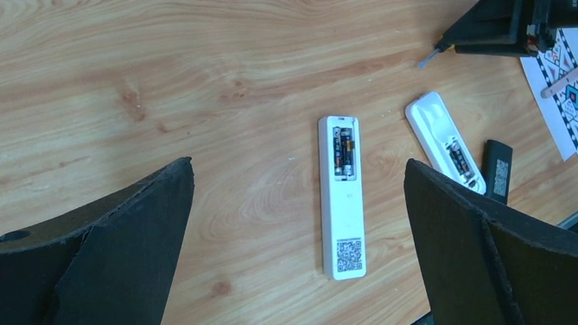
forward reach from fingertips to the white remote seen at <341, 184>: 4 inches
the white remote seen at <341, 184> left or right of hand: right
